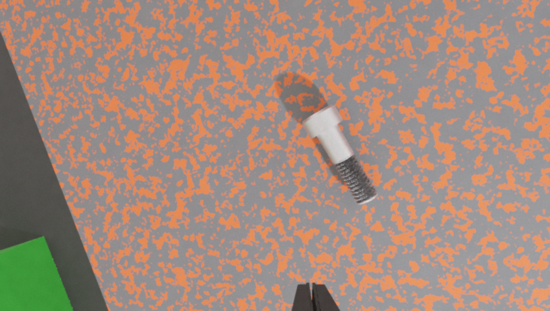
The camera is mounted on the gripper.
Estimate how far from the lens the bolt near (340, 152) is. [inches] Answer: Around 8.1 inches.
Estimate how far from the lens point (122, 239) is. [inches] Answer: Around 10.6 inches.
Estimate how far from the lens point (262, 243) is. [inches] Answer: Around 9.7 inches.
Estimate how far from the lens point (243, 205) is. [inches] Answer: Around 9.6 inches.
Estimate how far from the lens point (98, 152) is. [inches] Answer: Around 10.4 inches.
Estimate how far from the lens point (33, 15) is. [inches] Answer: Around 10.2 inches.
